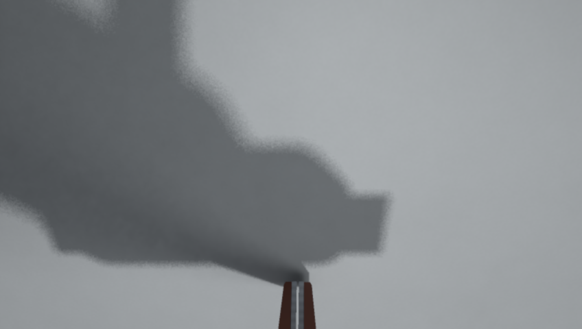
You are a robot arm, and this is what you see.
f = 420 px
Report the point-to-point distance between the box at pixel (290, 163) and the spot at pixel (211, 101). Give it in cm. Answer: About 2.5 cm
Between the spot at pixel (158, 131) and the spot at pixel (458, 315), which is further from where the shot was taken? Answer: The spot at pixel (458, 315)
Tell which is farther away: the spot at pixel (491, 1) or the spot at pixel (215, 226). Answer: The spot at pixel (215, 226)
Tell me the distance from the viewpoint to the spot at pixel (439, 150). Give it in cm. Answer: About 10.2 cm
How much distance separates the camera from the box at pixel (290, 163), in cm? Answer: About 10.5 cm
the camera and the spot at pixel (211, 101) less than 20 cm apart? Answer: Yes
